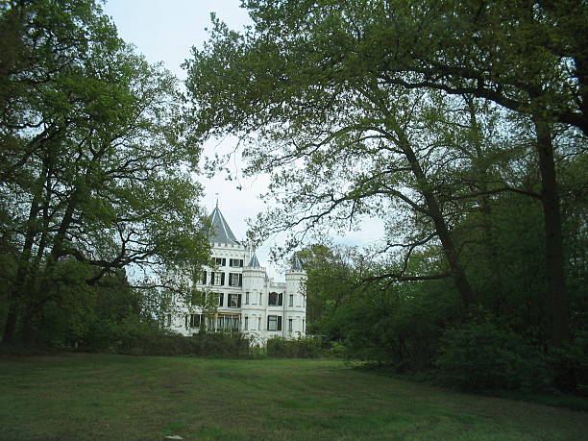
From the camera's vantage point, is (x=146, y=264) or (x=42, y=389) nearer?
(x=42, y=389)

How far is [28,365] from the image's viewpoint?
1941 cm

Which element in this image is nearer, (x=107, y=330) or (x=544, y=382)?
(x=544, y=382)

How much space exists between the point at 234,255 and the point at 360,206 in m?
47.7

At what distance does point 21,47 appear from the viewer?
1345 cm

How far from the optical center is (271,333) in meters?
61.3

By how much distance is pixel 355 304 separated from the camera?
64.4 feet

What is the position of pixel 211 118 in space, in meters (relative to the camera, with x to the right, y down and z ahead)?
(-1.77, -2.19, 11.55)

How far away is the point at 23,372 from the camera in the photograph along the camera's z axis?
16.8 m

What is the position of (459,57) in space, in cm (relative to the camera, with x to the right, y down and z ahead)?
(336, -331, 1088)

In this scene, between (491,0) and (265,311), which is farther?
(265,311)

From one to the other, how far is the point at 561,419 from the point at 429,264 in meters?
9.40

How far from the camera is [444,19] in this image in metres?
9.73

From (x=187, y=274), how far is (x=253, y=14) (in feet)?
51.4

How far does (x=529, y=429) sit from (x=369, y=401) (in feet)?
12.4

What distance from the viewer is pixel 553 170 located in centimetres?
1409

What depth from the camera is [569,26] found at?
920 cm

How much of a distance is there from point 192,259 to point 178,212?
7.51 feet

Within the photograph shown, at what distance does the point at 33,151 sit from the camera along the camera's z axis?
56.9ft

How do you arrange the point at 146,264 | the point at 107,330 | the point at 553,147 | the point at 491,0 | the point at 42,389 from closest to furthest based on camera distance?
the point at 491,0, the point at 42,389, the point at 553,147, the point at 146,264, the point at 107,330

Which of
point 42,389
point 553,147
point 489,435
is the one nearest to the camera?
point 489,435

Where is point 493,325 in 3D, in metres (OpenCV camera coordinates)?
(5.31, 2.79, 14.30)

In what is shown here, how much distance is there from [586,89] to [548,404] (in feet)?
23.4
